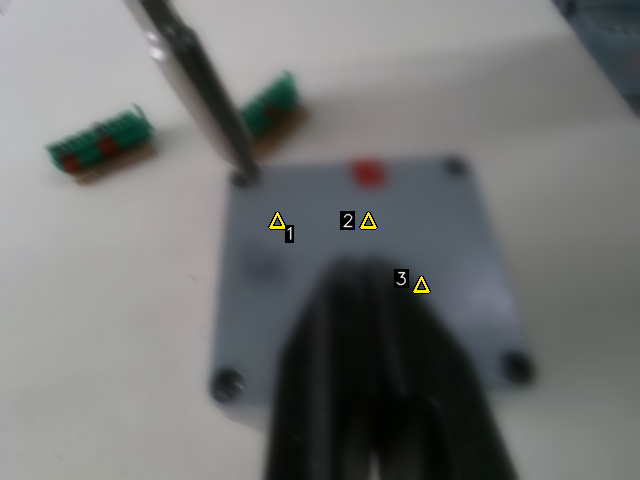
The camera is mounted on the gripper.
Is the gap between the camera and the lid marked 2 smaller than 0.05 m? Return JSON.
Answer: {"estimate": false}
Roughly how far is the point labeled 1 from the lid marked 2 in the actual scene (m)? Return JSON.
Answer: {"estimate_m": 0.027}
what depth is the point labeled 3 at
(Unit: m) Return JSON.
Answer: {"estimate_m": 0.103}
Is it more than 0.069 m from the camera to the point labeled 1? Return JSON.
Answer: {"estimate": true}
